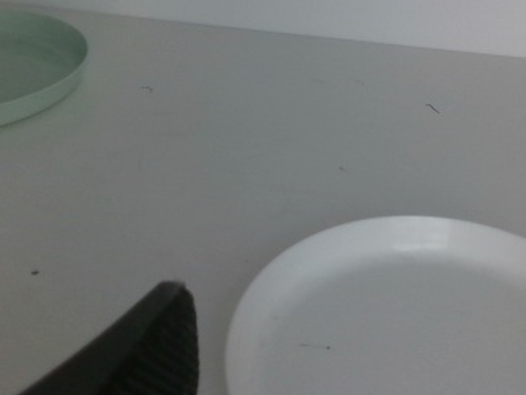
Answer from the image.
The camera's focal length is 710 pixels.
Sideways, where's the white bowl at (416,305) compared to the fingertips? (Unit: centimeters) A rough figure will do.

right 3 cm

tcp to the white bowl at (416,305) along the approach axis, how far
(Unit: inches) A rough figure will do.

8 in

